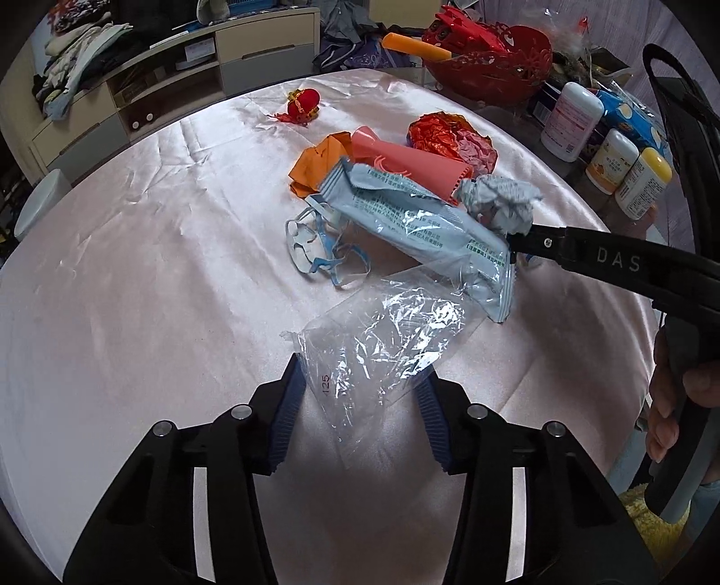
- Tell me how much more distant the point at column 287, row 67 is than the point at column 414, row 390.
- 33.9 inches
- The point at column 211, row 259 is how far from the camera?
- 6.0 inches
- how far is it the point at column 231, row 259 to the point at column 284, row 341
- 2.4 inches
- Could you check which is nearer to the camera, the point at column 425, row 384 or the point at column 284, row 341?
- The point at column 425, row 384
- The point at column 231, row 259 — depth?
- 6.0 inches
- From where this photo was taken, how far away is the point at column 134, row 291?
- 5.4 inches
